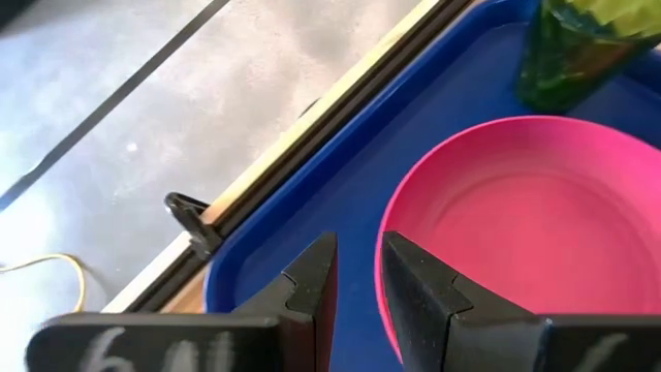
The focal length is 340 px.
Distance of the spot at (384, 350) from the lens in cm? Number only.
28.3

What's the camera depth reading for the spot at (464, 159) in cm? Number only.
28.5

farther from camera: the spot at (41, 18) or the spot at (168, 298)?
spot at (41, 18)

